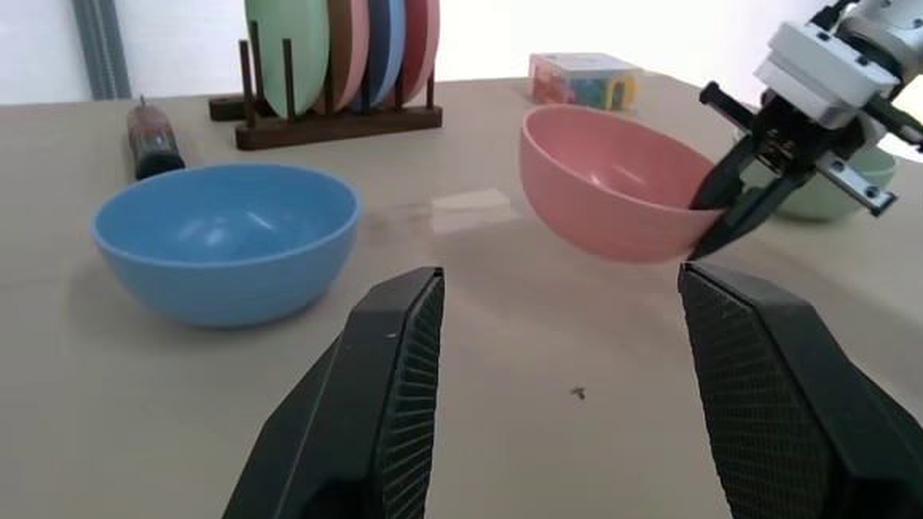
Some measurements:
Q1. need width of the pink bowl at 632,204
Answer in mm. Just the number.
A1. 121

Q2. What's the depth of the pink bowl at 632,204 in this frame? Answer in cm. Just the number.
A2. 34.8

